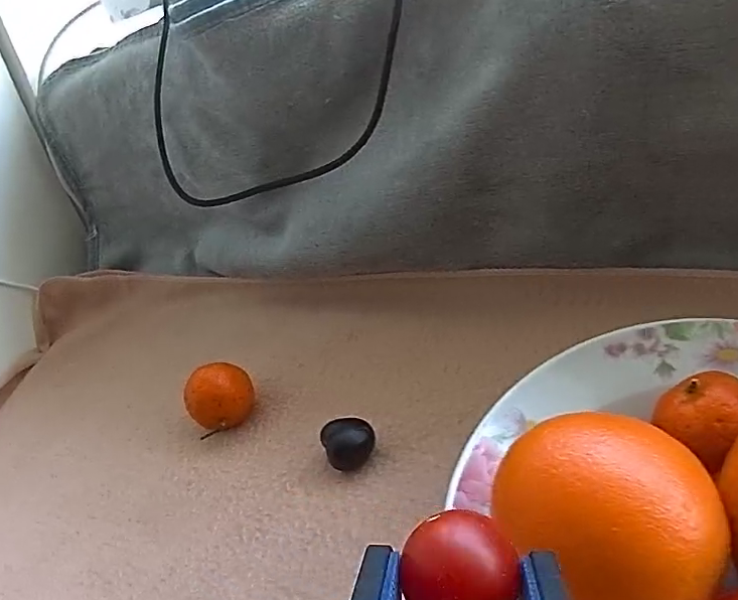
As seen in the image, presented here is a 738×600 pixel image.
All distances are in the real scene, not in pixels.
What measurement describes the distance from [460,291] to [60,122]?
1.143ft

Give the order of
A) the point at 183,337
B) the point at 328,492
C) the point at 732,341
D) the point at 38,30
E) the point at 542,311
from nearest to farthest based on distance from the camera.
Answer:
the point at 732,341 < the point at 328,492 < the point at 542,311 < the point at 183,337 < the point at 38,30

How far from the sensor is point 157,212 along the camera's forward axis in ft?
1.518

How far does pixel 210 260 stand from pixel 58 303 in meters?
0.157

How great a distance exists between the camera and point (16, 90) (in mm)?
460

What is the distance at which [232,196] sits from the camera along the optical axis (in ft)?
1.087

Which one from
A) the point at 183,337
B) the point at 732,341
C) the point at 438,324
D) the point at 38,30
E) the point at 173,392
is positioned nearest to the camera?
the point at 732,341

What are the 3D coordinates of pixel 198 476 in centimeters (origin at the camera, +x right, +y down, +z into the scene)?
(-8.9, 8.7, 30.0)

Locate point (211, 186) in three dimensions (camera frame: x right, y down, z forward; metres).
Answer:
(-0.103, -0.076, 0.393)

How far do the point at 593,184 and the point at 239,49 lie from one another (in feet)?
0.645

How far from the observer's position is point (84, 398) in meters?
0.404

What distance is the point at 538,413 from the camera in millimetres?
231

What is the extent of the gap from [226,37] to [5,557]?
1.031 ft

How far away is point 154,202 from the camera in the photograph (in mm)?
458

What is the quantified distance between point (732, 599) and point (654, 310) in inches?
6.61

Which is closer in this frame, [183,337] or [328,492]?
[328,492]

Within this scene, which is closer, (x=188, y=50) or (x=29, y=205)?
(x=188, y=50)

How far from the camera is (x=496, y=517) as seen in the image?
17.0cm

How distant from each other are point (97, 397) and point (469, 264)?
0.265 m

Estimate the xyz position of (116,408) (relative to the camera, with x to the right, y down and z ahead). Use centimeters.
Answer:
(-16.7, 6.4, 37.9)

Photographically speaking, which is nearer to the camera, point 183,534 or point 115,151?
point 183,534

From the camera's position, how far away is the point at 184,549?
0.263 metres

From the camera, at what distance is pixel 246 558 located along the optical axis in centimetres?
24.8
